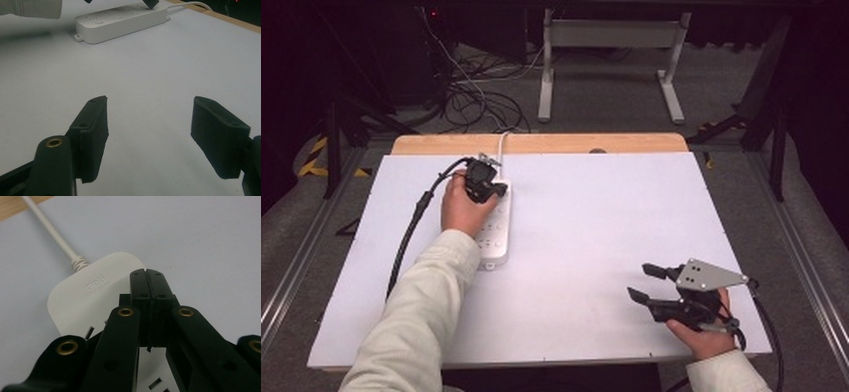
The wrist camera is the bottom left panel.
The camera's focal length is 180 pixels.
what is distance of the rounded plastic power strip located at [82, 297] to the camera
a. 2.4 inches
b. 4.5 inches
b

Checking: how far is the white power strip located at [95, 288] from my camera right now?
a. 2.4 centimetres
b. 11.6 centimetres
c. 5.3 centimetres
b

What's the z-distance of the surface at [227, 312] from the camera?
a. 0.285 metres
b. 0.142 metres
b

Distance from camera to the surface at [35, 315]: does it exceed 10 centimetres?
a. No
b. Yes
b

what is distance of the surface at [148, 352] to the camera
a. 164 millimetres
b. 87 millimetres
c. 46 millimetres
b

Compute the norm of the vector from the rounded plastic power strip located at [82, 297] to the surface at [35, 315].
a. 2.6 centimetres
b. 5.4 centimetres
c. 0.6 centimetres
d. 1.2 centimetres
b

